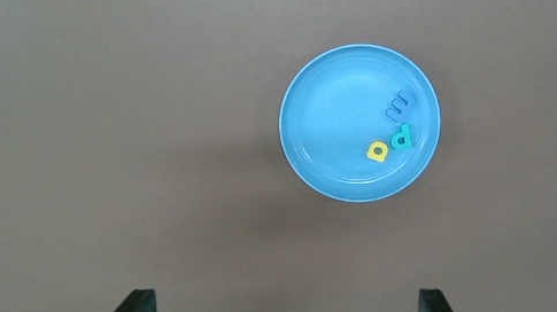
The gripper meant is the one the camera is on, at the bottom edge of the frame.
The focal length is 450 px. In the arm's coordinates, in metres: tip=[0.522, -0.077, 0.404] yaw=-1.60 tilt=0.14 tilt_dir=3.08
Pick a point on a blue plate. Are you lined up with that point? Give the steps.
Blue plate: pixel (361, 117)
Going straight down, the gripper lands at: (309, 108)
Offset right in the image ≈ 0.064 m
Offset up in the image ≈ -0.014 m
Image right, in the arm's axes = (cos(yaw), sin(yaw)) = (cos(-1.60), sin(-1.60)) = (-0.029, -1.000)
Image up, in the arm's axes = (-sin(yaw), cos(yaw)) = (1.000, -0.029)
Move = offset right * image right + offset up * image up = 0.064 * (-0.029, -1.000) + (-0.014) * (1.000, -0.029) = (-0.016, -0.064) m
New position = tip + move = (0.522, -0.077) + (-0.016, -0.064) = (0.506, -0.141) m
Length of the move = sqrt((-0.016)^2 + (-0.064)^2) = 0.066 m
Lined up (within 0.02 m)? 0.066 >= 0.02, so no
